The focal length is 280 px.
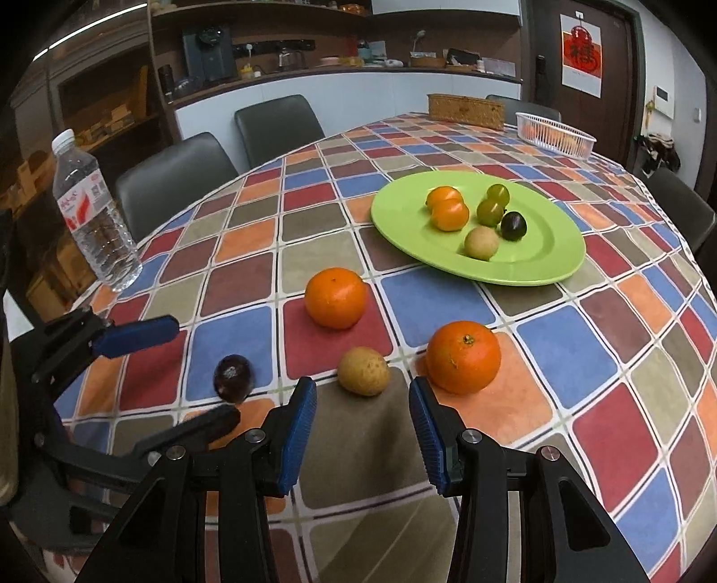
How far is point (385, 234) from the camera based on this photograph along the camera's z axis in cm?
21.4

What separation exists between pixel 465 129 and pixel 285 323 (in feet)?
2.505

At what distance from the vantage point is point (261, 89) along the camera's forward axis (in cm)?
78.9

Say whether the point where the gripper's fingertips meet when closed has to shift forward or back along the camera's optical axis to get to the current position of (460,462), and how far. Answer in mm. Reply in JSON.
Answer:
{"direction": "back", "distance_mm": 58}

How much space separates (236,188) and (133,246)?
21.7cm

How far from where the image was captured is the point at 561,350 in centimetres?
14.8

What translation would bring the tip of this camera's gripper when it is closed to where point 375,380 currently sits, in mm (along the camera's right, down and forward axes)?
(5, -1, 4)

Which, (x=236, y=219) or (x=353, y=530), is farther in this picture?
(x=236, y=219)

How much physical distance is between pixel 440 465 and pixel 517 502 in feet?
0.241

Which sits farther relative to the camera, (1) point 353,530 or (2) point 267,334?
(2) point 267,334

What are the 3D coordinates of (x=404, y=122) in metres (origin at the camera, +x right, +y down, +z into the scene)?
(0.128, -0.575, 0.707)

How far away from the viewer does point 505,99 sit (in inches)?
32.04

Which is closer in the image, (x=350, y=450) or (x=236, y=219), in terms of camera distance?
(x=350, y=450)

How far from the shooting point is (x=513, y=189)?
0.278 metres

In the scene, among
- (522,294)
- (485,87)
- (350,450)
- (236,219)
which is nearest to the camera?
(350,450)

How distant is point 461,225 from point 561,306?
0.363 feet

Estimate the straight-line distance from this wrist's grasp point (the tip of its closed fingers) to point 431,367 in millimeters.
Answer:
35

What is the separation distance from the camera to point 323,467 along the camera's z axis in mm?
119

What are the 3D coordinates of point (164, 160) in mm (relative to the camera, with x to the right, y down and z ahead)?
(-577, -432, 564)

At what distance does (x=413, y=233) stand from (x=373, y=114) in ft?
5.435

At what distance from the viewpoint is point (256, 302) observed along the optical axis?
0.203 meters

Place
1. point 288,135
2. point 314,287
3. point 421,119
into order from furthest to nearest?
point 288,135 → point 421,119 → point 314,287

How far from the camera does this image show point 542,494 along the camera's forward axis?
0.051 metres

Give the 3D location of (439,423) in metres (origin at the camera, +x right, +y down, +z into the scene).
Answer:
(0.026, 0.039, 0.086)

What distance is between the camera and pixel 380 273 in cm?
21.3

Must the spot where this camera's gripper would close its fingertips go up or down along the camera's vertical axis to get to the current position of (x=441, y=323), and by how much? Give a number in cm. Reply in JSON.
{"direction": "up", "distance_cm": 2.7}

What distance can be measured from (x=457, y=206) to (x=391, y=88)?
188.7 cm
